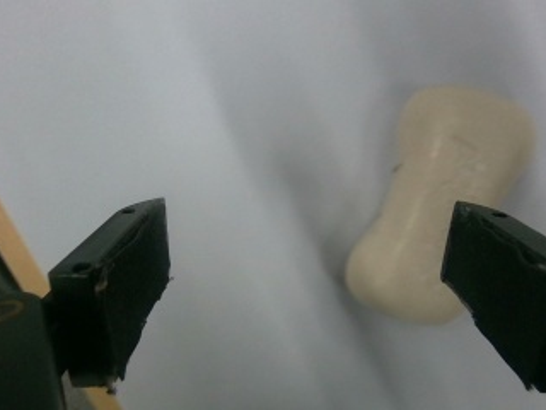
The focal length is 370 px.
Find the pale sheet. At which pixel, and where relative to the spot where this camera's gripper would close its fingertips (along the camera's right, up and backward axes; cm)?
[249, 110], offset (-1.8, 4.8, -5.1)

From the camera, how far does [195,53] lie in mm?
160

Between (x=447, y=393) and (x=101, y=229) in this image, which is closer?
(x=101, y=229)

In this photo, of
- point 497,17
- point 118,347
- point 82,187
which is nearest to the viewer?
point 118,347

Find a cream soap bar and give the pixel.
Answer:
(442, 212)

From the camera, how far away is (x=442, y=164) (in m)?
0.132

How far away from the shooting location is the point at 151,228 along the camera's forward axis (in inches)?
3.47

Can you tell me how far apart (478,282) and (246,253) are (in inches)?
4.24

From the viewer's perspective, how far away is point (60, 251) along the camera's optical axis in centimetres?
18.0

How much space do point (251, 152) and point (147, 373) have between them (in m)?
0.124

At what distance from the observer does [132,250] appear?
3.03 inches

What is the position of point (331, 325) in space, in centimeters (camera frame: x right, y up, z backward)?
(2.8, -5.8, -17.8)

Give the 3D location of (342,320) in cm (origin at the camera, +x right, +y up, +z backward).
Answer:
(3.3, -5.5, -17.7)

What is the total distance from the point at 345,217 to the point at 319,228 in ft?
0.041

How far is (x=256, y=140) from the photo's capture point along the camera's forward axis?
0.165 metres

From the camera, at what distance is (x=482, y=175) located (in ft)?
0.424

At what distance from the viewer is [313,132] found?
163 mm

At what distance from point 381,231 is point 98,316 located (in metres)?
0.109

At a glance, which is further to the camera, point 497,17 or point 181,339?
point 181,339
